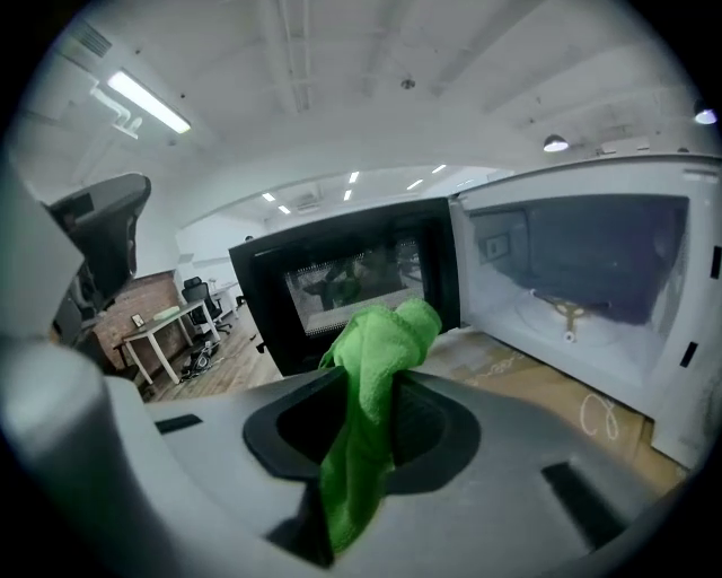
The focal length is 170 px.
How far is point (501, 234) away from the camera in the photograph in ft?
1.01

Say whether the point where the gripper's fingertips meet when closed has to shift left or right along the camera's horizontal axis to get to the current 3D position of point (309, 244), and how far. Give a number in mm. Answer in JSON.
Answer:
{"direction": "left", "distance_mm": 66}

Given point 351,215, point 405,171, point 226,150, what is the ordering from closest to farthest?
point 351,215, point 226,150, point 405,171

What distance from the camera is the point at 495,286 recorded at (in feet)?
0.98

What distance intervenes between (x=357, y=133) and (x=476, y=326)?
3.36 meters

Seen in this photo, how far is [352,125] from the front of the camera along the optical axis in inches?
89.31

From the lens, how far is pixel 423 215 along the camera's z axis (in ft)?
0.77

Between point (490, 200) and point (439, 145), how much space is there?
147.97 inches

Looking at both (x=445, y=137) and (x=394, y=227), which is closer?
(x=394, y=227)

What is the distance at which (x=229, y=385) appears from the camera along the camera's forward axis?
1.24 m

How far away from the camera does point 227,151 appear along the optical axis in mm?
1989

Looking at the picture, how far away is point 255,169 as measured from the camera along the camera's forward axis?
221.5cm

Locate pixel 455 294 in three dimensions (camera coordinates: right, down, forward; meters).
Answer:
(0.163, 0.019, 0.275)

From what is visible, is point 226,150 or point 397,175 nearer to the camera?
point 226,150

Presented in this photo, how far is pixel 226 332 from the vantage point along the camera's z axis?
241.0 centimetres

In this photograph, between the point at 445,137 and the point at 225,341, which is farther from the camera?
the point at 445,137

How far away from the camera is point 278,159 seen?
2244 mm

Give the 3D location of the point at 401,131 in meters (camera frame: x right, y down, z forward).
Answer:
(0.696, -2.746, 2.405)

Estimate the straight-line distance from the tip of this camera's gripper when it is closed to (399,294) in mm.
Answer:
190

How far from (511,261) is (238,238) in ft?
19.13

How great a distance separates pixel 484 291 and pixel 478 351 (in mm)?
115

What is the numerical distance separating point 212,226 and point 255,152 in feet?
7.55

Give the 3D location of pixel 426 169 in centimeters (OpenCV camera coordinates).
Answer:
(217.5, -383.5, 488.1)

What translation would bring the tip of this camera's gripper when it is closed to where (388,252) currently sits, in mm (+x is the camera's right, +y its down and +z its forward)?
(48, -101, 151)

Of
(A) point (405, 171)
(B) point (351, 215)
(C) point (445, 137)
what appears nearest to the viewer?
(B) point (351, 215)

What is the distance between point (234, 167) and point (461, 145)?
4355mm

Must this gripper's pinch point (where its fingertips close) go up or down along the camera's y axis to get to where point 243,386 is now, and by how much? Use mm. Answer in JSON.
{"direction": "down", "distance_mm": 898}
